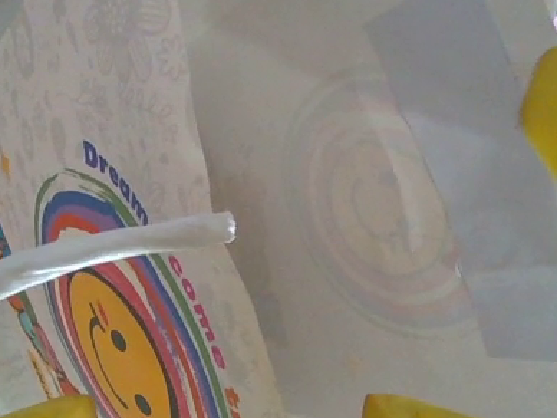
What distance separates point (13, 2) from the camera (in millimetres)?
335

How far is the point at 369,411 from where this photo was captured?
91mm

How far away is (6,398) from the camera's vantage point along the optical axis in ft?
0.989

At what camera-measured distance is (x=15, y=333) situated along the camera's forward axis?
0.309m

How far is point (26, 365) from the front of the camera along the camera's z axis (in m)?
0.311
